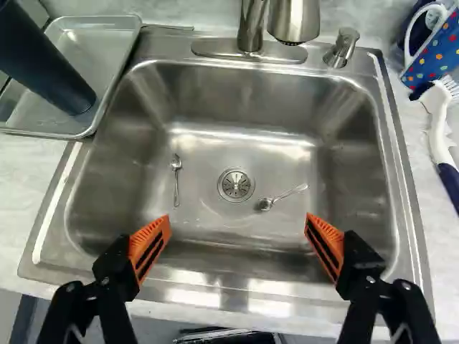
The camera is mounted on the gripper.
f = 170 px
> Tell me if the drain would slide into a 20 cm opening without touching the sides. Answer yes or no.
yes
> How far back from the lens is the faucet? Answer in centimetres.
30.9
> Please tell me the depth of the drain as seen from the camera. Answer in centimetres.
51.0
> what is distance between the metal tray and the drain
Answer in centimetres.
35.3
